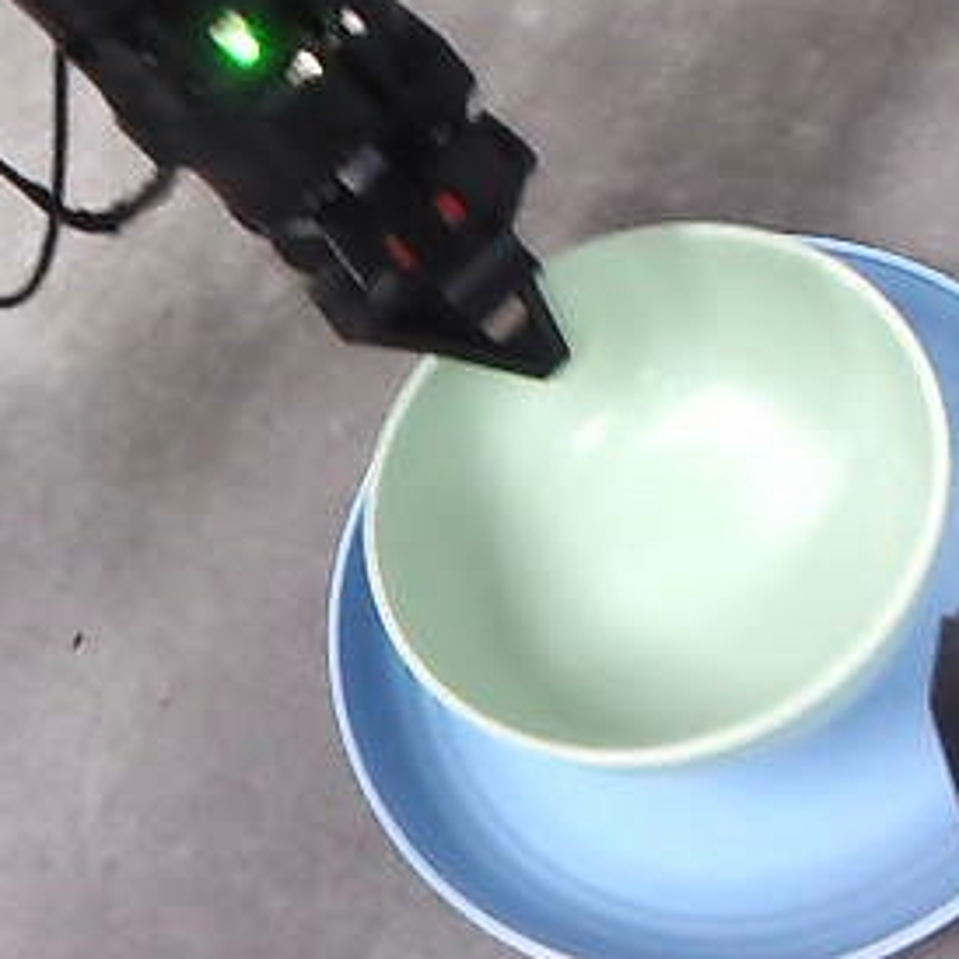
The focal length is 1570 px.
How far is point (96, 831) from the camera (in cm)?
44.5
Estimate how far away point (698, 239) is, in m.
0.383
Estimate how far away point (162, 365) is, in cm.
53.8
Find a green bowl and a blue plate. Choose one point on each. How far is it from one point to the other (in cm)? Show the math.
Green bowl: pixel (649, 554), depth ≈ 39.5 cm
Blue plate: pixel (782, 866), depth ≈ 36.0 cm
Gap across the image ≈ 6.9 cm
Depth gap = 39.5 - 36.0 = 3.5 cm
Total distance = sqrt(gap across the image^2 + depth gap^2) = sqrt(6.9^2 + 3.5^2) = 7.7 cm
